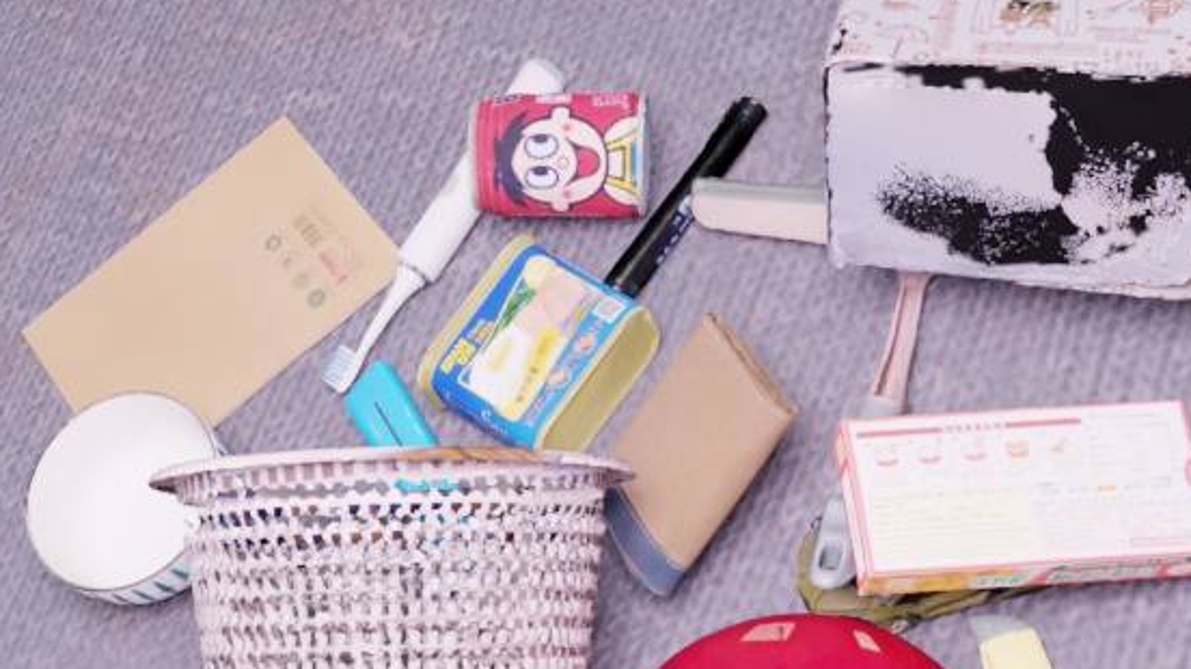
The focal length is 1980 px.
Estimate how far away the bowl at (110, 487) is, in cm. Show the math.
Edge pixels: (125, 392), (125, 605)
True size across the view ≈ 11.6 cm
Apparent size = 605 − 392 = 213 px
Depth = focal length × true size / apparent size = 1980 × 11.6 / 213 = 107.8 cm
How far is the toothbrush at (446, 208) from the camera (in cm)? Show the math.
Edge pixels: (545, 59), (332, 390)
True size across the view ≈ 22.0 cm
Apparent size = √((545 − 332)² + (390 − 59)²) = 394 px
Depth = focal length × true size / apparent size = 1980 × 22.0 / 394 = 110.6 cm
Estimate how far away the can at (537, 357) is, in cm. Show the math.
Edge pixels: (595, 276), (485, 433)
True size across the view ≈ 10.0 cm
Apparent size = √((595 − 485)² + (433 − 276)²) = 192 px
Depth = focal length × true size / apparent size = 1980 × 10.0 / 192 = 103.1 cm
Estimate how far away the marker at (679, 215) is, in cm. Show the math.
Edge pixels: (757, 99), (618, 291)
True size across the view ≈ 12.7 cm
Apparent size = √((757 − 618)² + (291 − 99)²) = 237 px
Depth = focal length × true size / apparent size = 1980 × 12.7 / 237 = 106.1 cm
